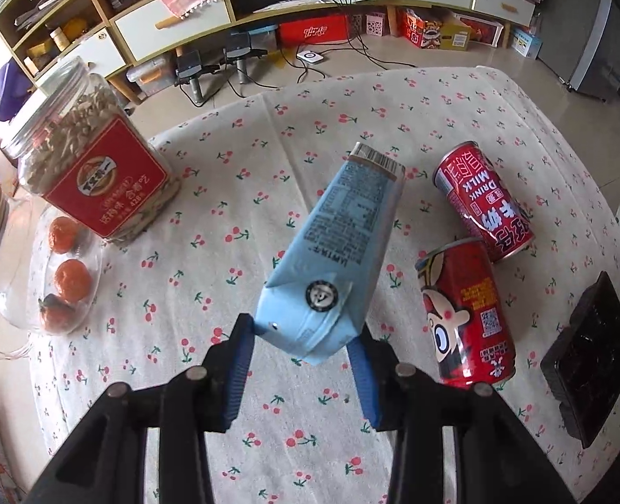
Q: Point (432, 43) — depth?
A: ~76.7 cm.
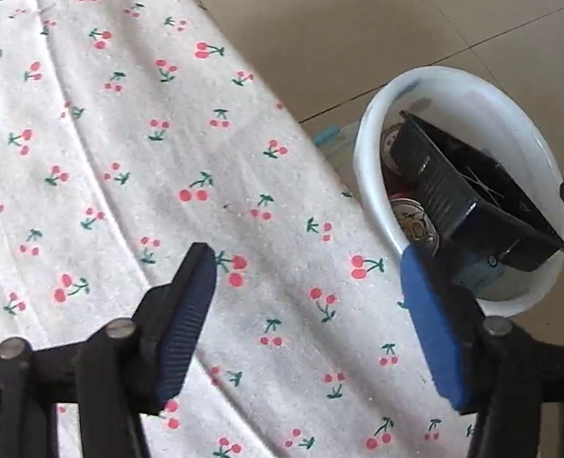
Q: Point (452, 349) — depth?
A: ~7.2 cm.
